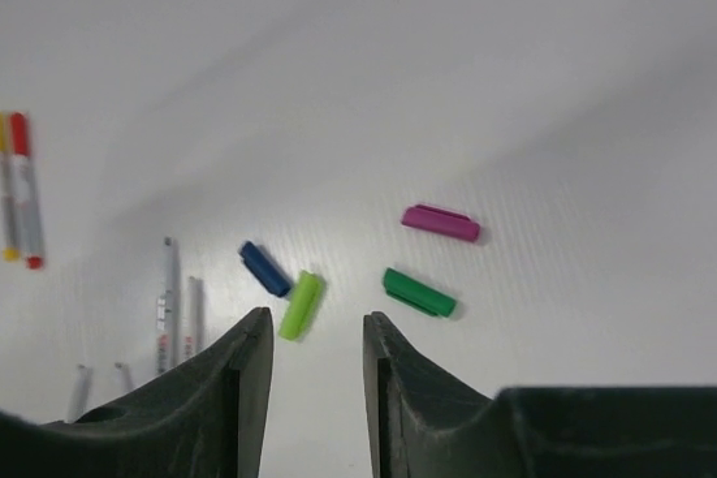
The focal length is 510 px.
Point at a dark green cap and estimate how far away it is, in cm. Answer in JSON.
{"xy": [401, 285], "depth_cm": 28.0}
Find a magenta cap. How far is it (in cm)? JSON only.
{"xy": [427, 218], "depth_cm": 28.2}
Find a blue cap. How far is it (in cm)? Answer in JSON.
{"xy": [263, 268], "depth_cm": 31.4}
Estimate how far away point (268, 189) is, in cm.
33.3
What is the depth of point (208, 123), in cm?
36.1
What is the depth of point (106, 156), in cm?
39.3
